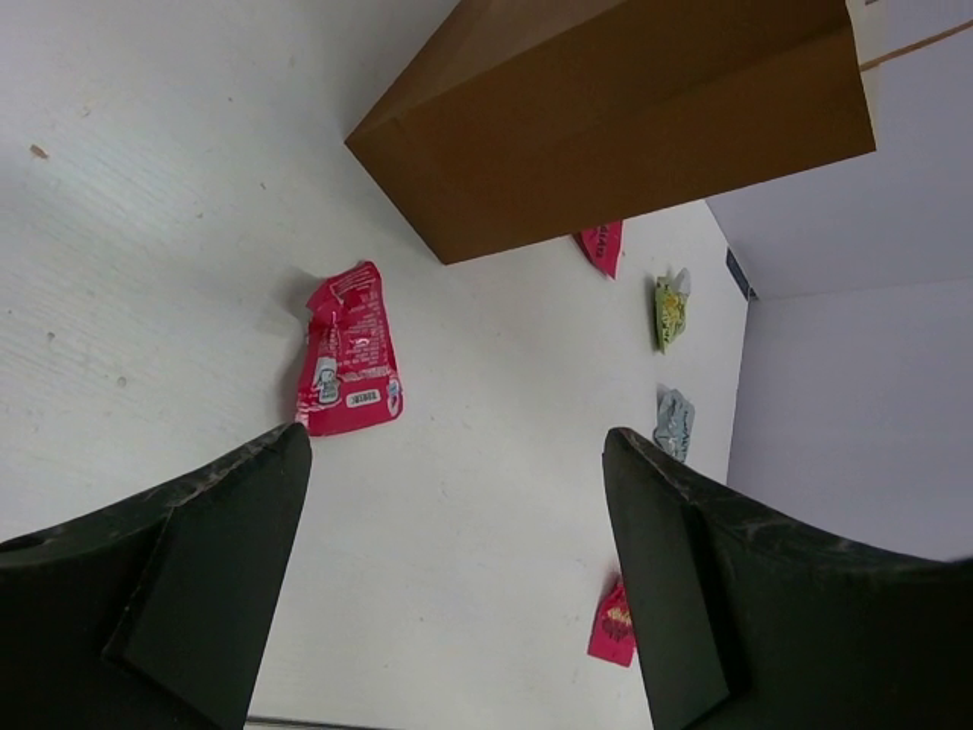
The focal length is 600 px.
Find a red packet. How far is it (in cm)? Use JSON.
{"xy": [350, 388], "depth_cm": 35.6}
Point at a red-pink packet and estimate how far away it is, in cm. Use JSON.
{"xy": [599, 242], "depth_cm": 60.1}
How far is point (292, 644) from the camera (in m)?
0.337
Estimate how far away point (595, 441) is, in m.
0.590
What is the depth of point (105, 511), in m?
0.090
